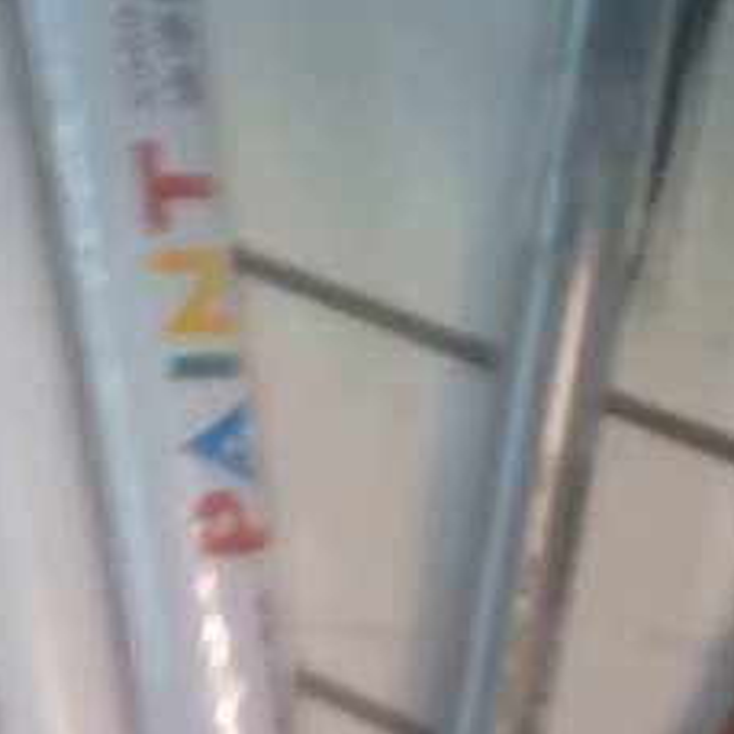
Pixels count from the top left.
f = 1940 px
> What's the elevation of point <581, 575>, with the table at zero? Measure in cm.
0.0 centimetres
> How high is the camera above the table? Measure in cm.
16.0 centimetres
